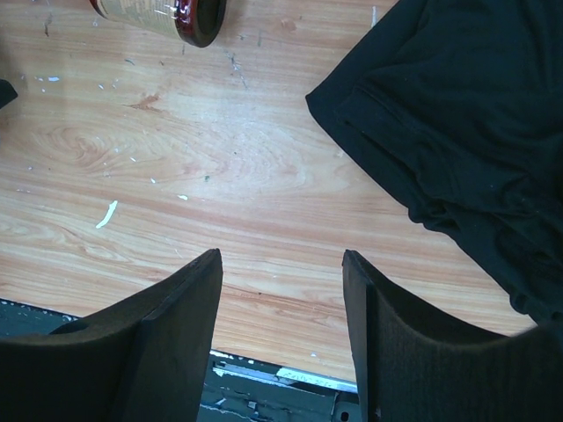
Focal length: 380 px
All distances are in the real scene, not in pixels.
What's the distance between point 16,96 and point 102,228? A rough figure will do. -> 0.11m
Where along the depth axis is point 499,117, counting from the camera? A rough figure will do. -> 0.19m
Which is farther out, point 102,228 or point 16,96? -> Point 102,228
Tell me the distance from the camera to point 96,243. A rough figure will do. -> 0.32m
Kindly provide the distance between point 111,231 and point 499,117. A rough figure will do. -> 0.29m
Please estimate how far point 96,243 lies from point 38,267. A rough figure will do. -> 0.07m
